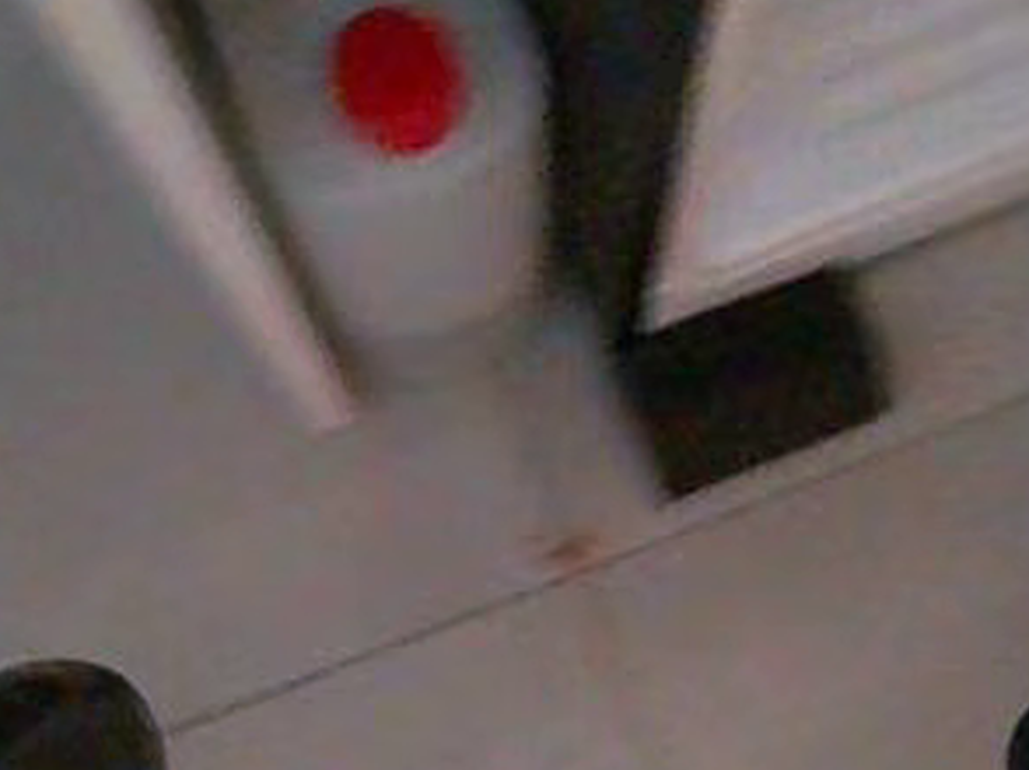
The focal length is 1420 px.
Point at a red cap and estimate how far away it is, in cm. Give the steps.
Location: (397, 68)
Edges: (399, 8), (399, 152)
Apparent size = 152 - 8 = 144 px
Real size ≈ 3.9 cm
Depth = focal length * real size / apparent size = 1420 * 3.9 / 144 = 38.5 cm
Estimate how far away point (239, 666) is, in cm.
62.3
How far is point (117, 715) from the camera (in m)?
0.101
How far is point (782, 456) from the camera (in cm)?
59.8
